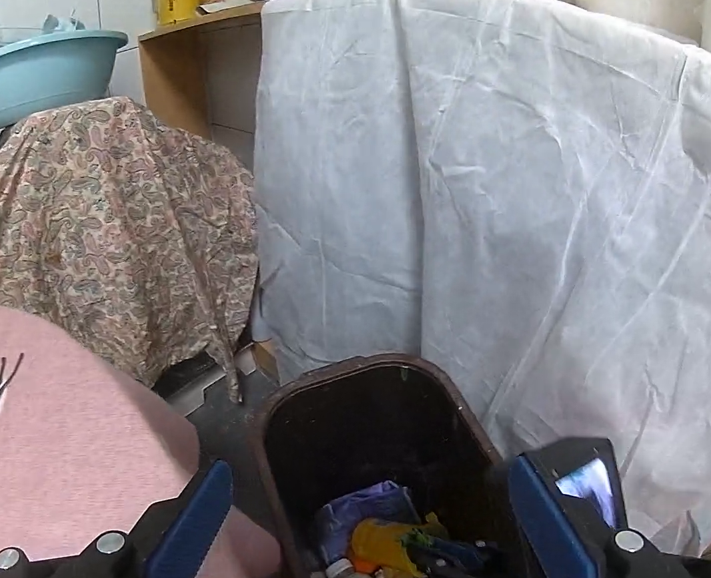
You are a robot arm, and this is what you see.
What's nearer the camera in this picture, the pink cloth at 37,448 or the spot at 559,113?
pink cloth at 37,448
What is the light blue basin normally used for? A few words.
Holding water for washing
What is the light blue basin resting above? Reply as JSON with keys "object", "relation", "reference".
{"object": "light blue basin", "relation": "on top of", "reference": "patterned cloth-covered item"}
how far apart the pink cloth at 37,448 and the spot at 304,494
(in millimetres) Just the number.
404
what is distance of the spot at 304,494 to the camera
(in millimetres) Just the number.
502
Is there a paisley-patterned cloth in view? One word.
Yes
